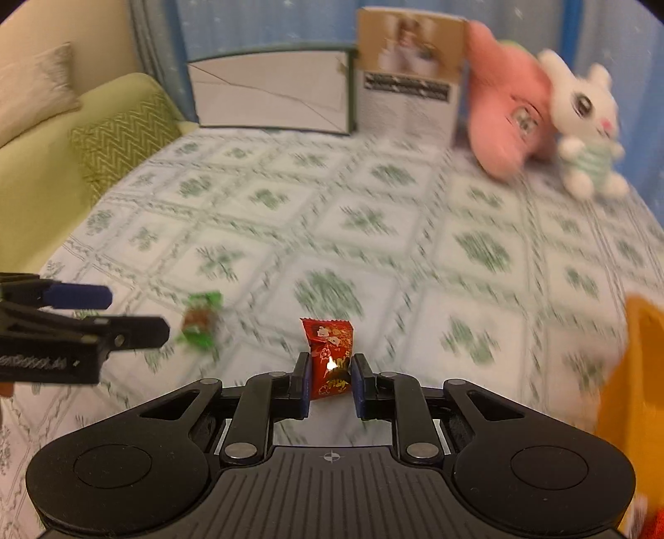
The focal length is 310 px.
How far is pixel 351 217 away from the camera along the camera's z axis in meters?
0.269

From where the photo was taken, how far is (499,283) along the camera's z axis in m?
0.215

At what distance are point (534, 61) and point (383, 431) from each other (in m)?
0.450

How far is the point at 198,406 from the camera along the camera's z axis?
0.072 metres

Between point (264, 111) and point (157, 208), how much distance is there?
0.715 feet

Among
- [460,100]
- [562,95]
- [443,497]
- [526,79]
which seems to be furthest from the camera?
[460,100]

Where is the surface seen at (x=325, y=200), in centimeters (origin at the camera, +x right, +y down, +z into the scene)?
(-0.5, -8.3, 28.8)

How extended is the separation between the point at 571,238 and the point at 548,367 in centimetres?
16.5

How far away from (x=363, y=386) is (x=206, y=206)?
0.266 meters

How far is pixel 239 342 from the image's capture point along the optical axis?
196 mm

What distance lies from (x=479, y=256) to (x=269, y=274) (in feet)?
0.550

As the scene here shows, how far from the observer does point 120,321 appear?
12.5 centimetres

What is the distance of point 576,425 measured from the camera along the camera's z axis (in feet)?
0.455

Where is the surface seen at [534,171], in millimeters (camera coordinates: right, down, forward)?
(272, -154, 330)

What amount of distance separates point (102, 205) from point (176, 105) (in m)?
1.057

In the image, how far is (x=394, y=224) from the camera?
26.1 cm

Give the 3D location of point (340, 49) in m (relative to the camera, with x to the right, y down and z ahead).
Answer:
(0.012, -0.293, 0.301)

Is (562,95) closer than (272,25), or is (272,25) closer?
(562,95)

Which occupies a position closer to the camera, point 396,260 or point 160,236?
point 396,260

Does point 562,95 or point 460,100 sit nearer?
point 562,95

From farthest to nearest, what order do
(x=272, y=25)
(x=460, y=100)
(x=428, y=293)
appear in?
(x=272, y=25)
(x=460, y=100)
(x=428, y=293)

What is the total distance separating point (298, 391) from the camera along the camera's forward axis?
92 millimetres

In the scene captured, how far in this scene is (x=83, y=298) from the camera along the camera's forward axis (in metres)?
0.173
